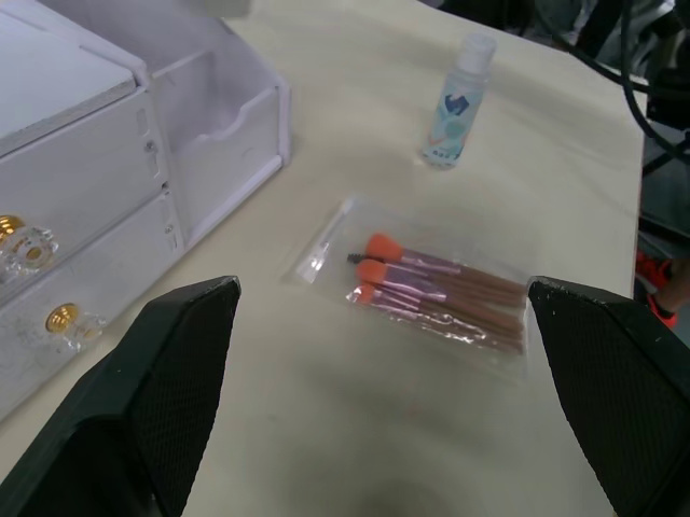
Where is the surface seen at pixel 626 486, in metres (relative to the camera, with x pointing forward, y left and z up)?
(0.066, -0.045, -0.037)

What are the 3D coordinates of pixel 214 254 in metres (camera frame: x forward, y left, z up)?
(0.270, 0.083, 0.001)

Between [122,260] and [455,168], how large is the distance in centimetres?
26.8

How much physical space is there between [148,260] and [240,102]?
124mm

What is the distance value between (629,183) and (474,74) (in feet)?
0.633

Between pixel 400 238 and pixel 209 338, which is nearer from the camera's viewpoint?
pixel 209 338

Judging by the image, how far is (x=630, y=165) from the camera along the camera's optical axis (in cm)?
40.1

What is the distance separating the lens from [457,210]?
325 mm

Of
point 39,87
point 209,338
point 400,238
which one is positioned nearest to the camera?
point 209,338

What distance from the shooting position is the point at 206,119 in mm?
269

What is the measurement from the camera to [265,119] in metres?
0.287

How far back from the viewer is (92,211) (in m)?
0.181

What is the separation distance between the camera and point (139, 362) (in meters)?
0.061

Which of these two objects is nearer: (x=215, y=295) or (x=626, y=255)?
(x=215, y=295)

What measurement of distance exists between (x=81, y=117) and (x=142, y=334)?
0.436 feet

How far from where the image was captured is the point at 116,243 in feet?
0.666

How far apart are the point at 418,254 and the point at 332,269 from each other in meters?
0.059

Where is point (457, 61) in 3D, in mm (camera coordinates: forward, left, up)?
(311, -84, 144)

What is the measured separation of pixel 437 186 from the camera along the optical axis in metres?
0.342

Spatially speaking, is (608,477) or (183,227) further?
(183,227)

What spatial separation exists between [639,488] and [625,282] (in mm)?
278

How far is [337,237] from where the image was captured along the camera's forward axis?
0.960 ft

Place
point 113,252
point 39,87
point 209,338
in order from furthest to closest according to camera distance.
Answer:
point 113,252 > point 39,87 > point 209,338
